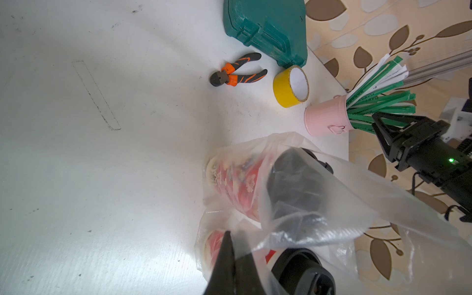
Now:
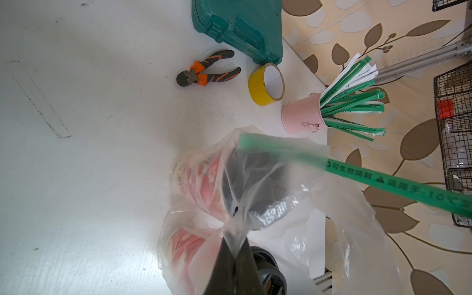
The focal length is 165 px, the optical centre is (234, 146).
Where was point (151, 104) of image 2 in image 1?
[188, 102]
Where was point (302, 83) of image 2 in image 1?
[323, 86]
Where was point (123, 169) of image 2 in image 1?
[163, 161]
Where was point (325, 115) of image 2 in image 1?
[351, 117]
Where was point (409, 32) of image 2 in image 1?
[439, 33]
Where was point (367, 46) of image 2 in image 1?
[392, 49]
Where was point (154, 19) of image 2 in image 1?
[191, 24]
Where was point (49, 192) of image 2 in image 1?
[101, 179]
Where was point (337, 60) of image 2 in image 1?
[359, 63]
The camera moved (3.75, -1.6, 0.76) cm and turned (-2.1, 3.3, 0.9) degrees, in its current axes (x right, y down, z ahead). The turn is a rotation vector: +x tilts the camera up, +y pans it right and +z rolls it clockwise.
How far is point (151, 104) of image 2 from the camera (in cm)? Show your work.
In image 1: (188, 102)
Lens distortion: small
Corrected for the turn = (188, 102) rotated by (2.1, -3.3, -0.9) degrees = (176, 95)
Parallax in x = 176 − 151 = 25 px
Pixels from centre = 176 − 234 = -58 px
Depth = (focal length × move right − pixels from centre × move ahead) / parallax = (165 × 3.75 − (-58) × 0.76) / 25 = (618.75 − (-44.08)) / 25 = 662.83 / 25 = 26.5 cm
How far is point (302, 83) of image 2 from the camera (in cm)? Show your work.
In image 1: (323, 86)
Lens distortion: small
Corrected for the turn = (323, 86) rotated by (2.1, -3.3, -0.9) degrees = (311, 80)
Parallax in x = 311 − 302 = 9 px, too small to triangulate
Depth by eye ≈ 59.6 cm
